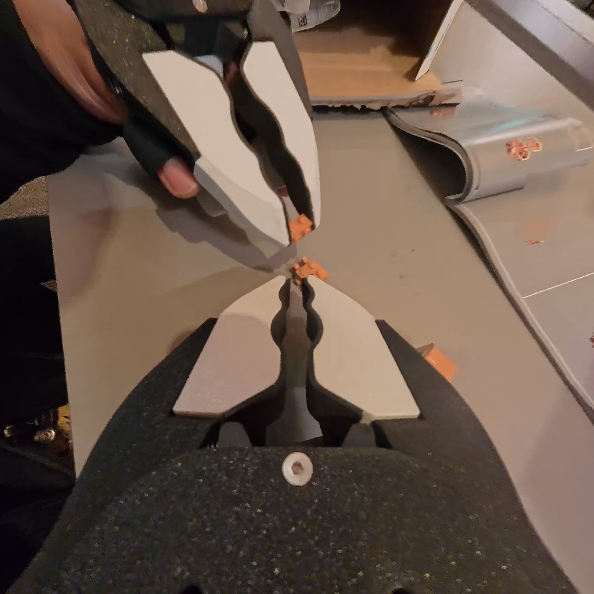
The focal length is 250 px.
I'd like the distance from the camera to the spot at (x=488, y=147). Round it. around 0.19 m
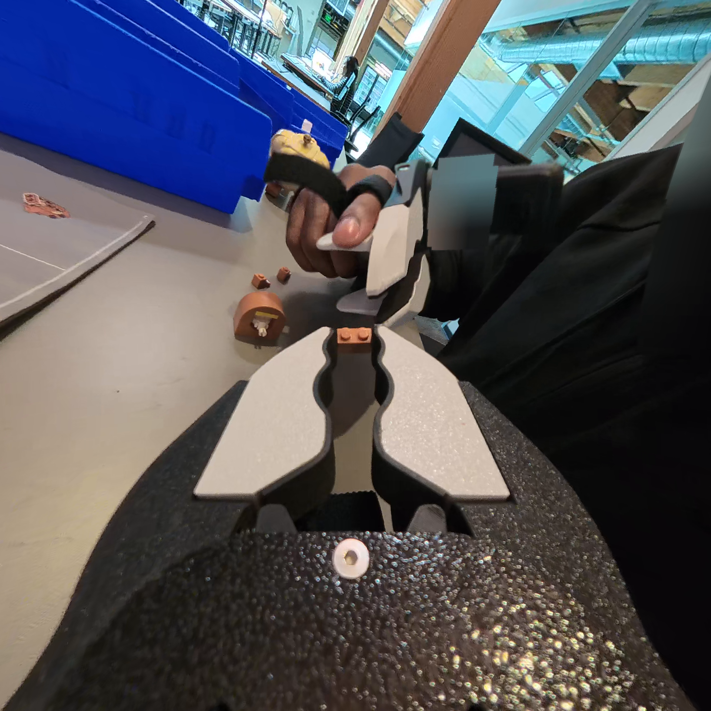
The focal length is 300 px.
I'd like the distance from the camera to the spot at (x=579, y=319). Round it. around 0.24 m
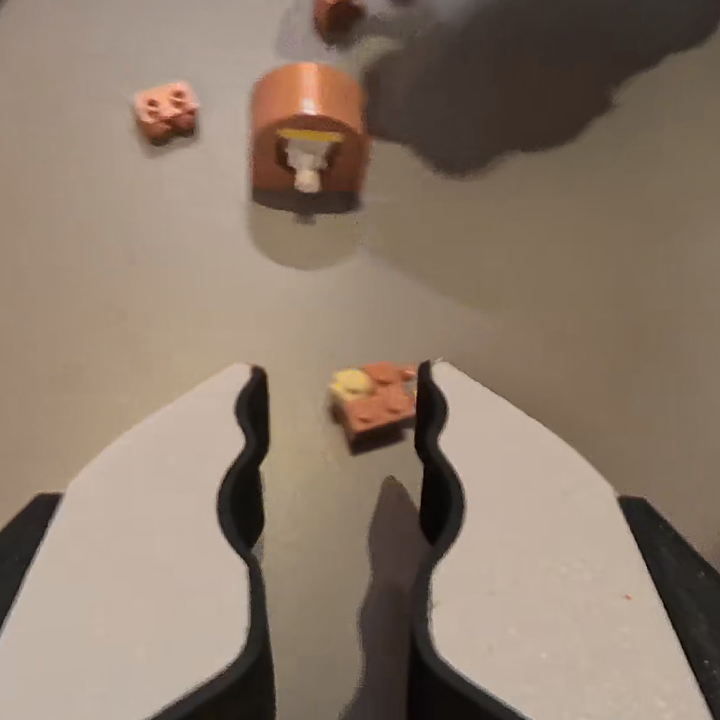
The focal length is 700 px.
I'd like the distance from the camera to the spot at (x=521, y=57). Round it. around 0.25 m
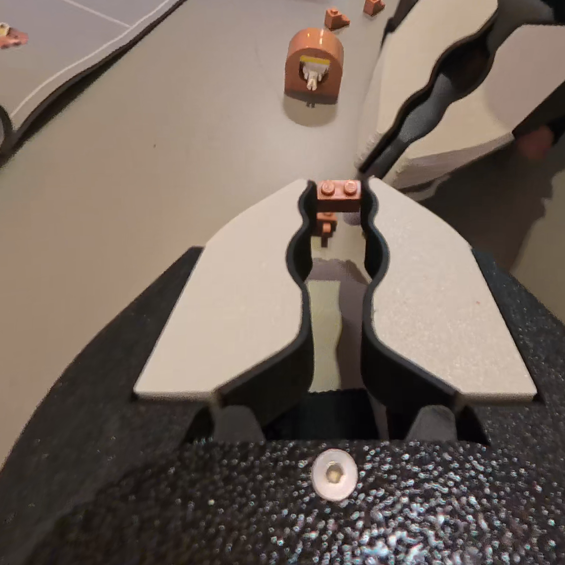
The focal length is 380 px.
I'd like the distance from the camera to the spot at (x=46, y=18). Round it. around 0.21 m
